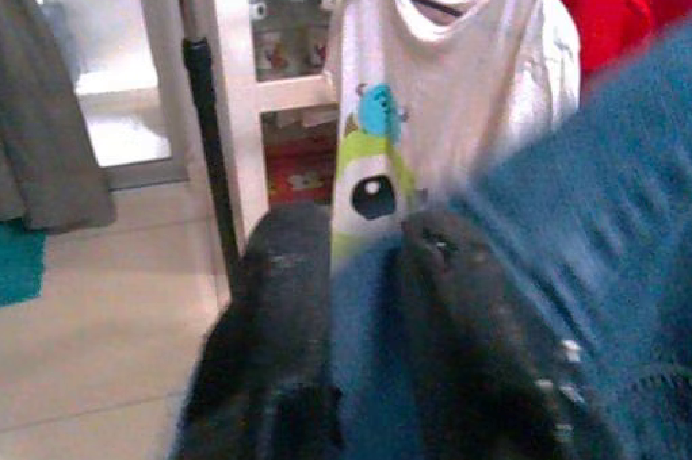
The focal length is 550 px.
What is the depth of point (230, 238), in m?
0.722
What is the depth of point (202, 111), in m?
0.621
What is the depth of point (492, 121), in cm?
65.0
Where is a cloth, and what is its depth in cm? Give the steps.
Position in the image: (444, 92)
Edge pixels: (340, 96), (576, 87)
Span in pixels = sqrt((576 - 340)^2 + (96 - 87)^2) = 236 px
Real span ≈ 29.3 cm
Depth = focal length * real span / span in pixels = 550 * 29.3 / 236 = 68.3 cm
